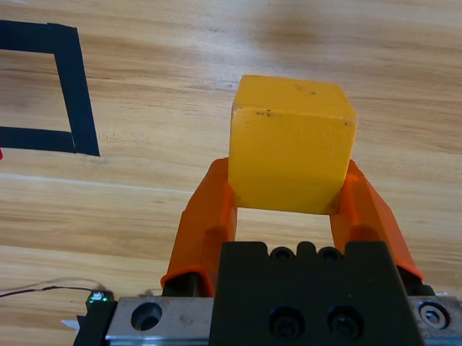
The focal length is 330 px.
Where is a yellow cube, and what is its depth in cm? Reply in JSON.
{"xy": [294, 127], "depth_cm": 11.2}
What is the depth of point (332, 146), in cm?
11.5
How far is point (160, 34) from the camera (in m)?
0.220
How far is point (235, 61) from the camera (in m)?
0.228
